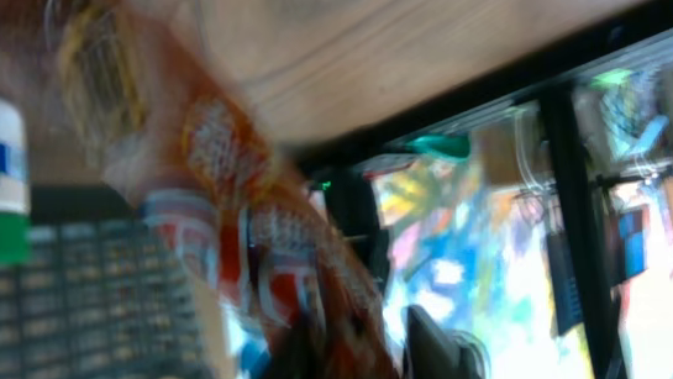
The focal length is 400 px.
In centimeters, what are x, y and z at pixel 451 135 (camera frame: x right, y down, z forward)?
(10.3, -4.8, 35.4)

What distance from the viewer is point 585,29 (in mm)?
216

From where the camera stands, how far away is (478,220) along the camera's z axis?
1.466m

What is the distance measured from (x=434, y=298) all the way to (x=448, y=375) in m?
1.316

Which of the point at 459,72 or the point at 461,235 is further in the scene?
the point at 461,235

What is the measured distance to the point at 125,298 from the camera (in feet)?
1.453

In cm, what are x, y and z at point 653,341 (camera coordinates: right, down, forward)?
(165.6, 79.2, 200.5)

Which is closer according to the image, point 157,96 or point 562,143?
point 157,96

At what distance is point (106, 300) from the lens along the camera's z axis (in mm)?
430

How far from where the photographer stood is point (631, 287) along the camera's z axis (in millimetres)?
1973

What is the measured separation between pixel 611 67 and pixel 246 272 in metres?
0.254

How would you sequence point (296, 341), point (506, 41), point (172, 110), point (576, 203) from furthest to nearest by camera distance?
1. point (576, 203)
2. point (506, 41)
3. point (172, 110)
4. point (296, 341)

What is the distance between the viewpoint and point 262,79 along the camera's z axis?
23.5cm

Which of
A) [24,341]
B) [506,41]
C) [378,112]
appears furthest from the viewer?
[24,341]

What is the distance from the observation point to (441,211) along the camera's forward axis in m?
1.382

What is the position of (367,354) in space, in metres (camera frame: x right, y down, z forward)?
(0.006, 0.034, 0.081)

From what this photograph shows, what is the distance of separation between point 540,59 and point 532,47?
2.0 centimetres

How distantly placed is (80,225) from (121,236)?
42 mm

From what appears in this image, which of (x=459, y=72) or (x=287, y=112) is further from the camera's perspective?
(x=287, y=112)

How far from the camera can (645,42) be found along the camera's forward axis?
0.208 m

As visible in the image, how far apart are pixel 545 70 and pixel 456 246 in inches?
47.51

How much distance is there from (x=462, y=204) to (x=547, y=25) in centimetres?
128.3

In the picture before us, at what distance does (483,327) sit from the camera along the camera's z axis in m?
1.389
